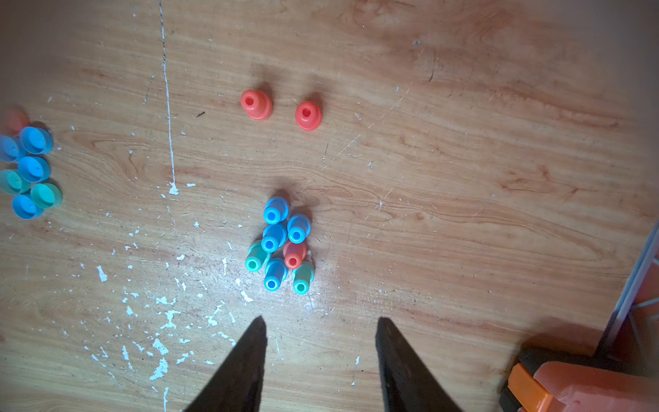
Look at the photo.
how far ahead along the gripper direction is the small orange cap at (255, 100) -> Roughly 158 millimeters.
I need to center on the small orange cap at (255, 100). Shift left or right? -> Left.
